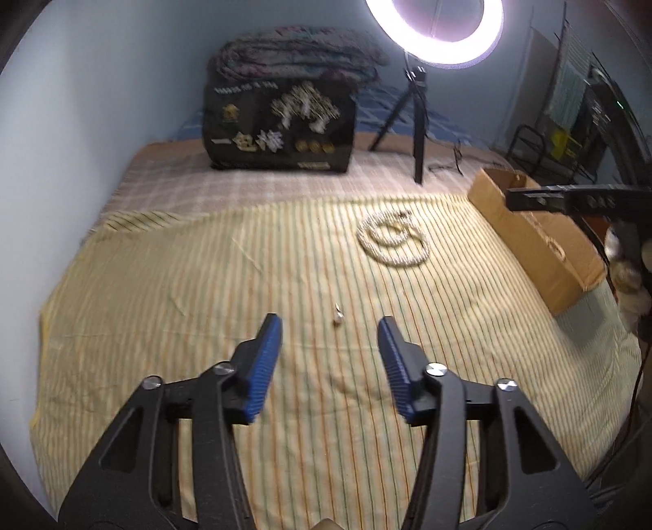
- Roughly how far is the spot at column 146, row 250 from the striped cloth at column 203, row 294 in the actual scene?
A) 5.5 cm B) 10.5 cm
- B)
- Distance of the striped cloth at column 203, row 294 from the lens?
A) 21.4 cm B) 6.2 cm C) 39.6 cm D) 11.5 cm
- A)
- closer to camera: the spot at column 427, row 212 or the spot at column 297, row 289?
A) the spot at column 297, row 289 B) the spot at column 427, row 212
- A)
